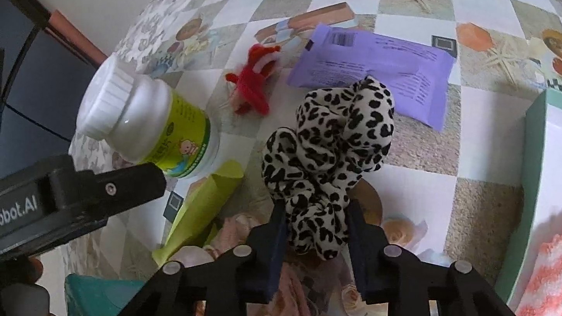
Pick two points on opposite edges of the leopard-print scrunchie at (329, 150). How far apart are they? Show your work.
True size ≈ 5.1 cm
Opposite edges: (269, 135), (362, 177)
Size in pixels = √((362 - 269)² + (177 - 135)²) = 102 px
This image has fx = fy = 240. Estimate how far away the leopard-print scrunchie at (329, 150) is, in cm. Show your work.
Depth = focal length × true size / size in pixels = 240 × 5.1 / 102 = 12.0 cm
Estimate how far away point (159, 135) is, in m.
0.120
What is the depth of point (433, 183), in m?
0.120
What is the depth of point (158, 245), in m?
0.161
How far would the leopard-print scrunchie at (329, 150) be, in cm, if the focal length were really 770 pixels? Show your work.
Depth = focal length × true size / size in pixels = 770 × 5.1 / 102 = 38.5 cm
